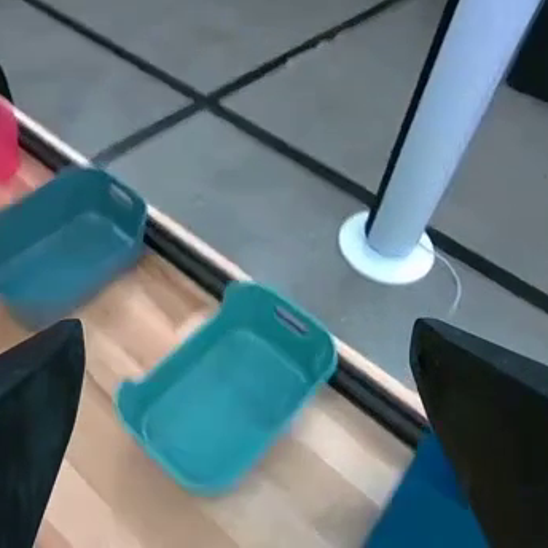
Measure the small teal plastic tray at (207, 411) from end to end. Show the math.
Actual size ≈ 15.9 cm
Endpoints: (154, 458), (302, 311)
Size in pixels = √((302 − 154)² + (458 − 311)²) = 209 px
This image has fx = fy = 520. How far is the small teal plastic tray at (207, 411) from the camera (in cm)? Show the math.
Depth = focal length × actual size ÷ size in pixels = 520 × 15.9 ÷ 209 = 39.6 cm
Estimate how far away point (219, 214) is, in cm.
174.3
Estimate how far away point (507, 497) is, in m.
0.079
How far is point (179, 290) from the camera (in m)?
0.487
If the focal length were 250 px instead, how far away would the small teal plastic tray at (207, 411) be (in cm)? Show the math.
Depth = focal length × actual size ÷ size in pixels = 250 × 15.9 ÷ 209 = 19.0 cm
